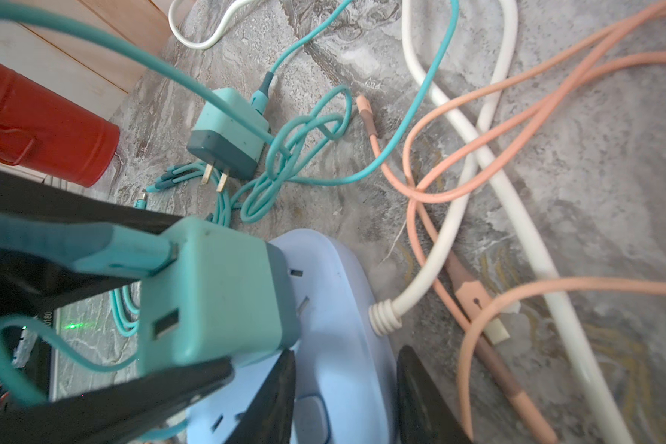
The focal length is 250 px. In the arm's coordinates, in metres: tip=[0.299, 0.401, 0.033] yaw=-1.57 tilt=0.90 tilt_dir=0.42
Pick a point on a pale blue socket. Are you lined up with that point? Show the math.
Pale blue socket: pixel (336, 311)
Where the gripper would land if lowered straight down: (337, 363)
Offset right in the image ≈ 0.000 m
Offset up in the image ≈ 0.017 m
Image right, in the arm's axes = (cos(yaw), sin(yaw)) = (cos(-1.57), sin(-1.57)) = (0.001, -1.000)
Image up, in the arm's axes = (-sin(yaw), cos(yaw)) = (1.000, 0.001)
Move = offset right × image right + offset up × image up = 0.000 × (0.001, -1.000) + 0.017 × (1.000, 0.001) = (0.017, 0.000) m
Goal = tip + move = (0.299, 0.401) + (0.017, 0.000) = (0.316, 0.401) m
Distance to move = √(0.017² + 0.000²) = 0.017 m
Lined up (within 0.02 m)? 0.017 < 0.02, so yes
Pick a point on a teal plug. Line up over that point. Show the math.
Teal plug: pixel (215, 291)
Where the gripper would land if lowered straight down: (337, 363)
Offset right in the image ≈ -0.017 m
Offset up in the image ≈ 0.022 m
Image right, in the arm's axes = (cos(yaw), sin(yaw)) = (cos(-1.57), sin(-1.57)) = (0.001, -1.000)
Image up, in the arm's axes = (-sin(yaw), cos(yaw)) = (1.000, 0.001)
Move = offset right × image right + offset up × image up = -0.017 × (0.001, -1.000) + 0.022 × (1.000, 0.001) = (0.022, 0.017) m
Goal = tip + move = (0.299, 0.401) + (0.022, 0.017) = (0.321, 0.418) m
Distance to move = √(0.022² + 0.017²) = 0.028 m
Lined up already (within 0.02 m)? 0.028 ≥ 0.02, so no
